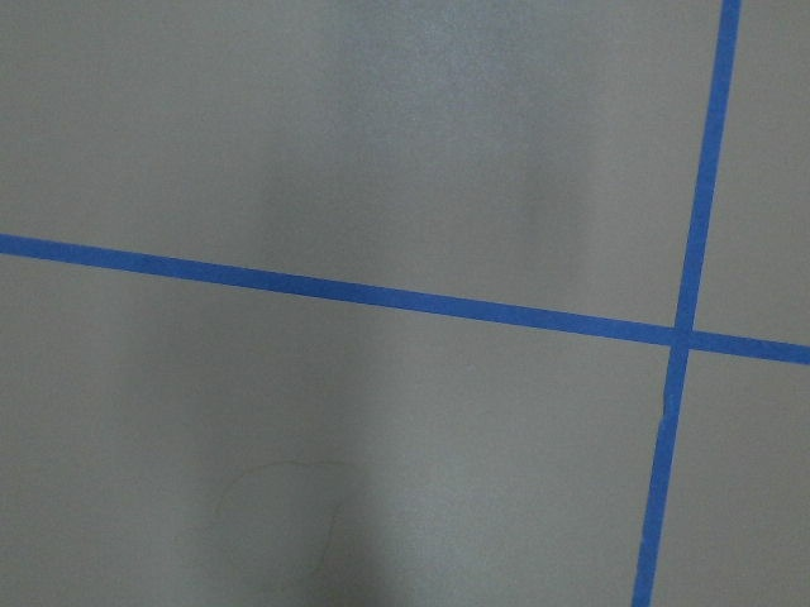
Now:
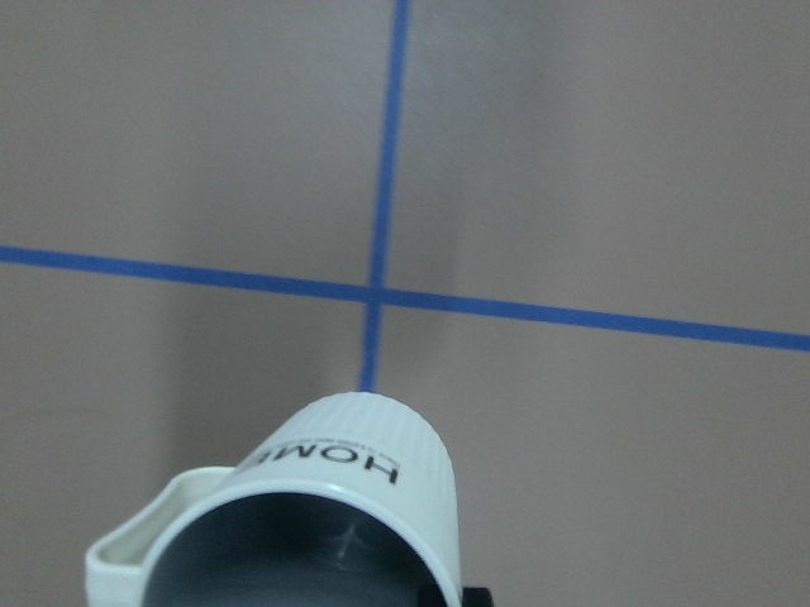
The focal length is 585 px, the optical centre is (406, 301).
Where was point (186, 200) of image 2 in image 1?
[461, 219]
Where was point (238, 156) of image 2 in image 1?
[523, 167]
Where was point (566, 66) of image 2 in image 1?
out of view
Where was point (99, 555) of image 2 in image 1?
out of view
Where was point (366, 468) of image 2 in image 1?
out of view
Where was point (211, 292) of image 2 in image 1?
[488, 329]
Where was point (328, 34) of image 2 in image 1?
[635, 21]
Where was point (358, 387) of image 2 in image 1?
[655, 444]
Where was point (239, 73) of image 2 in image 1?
[527, 66]
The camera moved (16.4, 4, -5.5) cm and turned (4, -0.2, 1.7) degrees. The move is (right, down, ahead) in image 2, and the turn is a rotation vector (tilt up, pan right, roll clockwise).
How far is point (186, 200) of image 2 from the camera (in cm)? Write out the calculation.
Same point in image 1: (461, 219)
Lens distortion: small
Without the rotation = (461, 219) rotated by (-4, 0.2, -1.7) degrees = (461, 259)
Parallax in x = 461 − 186 = 275 px
Pixels from centre = 461 − 406 = 55 px
Depth = (focal length × move right − pixels from centre × move ahead) ÷ parallax = (585 × 16.4 − 55 × (-5.5)) ÷ 275 = (9594 − (-302.5)) ÷ 275 = 9896.5 ÷ 275 = 36.0 cm
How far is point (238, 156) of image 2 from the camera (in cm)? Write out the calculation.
Same point in image 1: (523, 167)
Lens distortion: small
Without the rotation = (523, 167) rotated by (-4, 0.2, -1.7) degrees = (520, 206)
Parallax in x = 520 − 238 = 282 px
Pixels from centre = 520 − 406 = 114 px
Depth = (focal length × move right − pixels from centre × move ahead) ÷ parallax = (585 × 16.4 − 114 × (-5.5)) ÷ 282 = (9594 − (-627)) ÷ 282 = 10221 ÷ 282 = 36.2 cm
